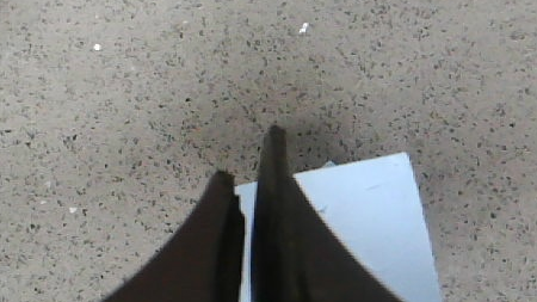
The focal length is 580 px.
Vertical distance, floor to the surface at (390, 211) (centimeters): 11.8
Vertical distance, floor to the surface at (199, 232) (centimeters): 19.5
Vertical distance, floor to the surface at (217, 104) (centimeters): 0.0
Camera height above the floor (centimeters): 29.2
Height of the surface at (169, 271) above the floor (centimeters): 20.8
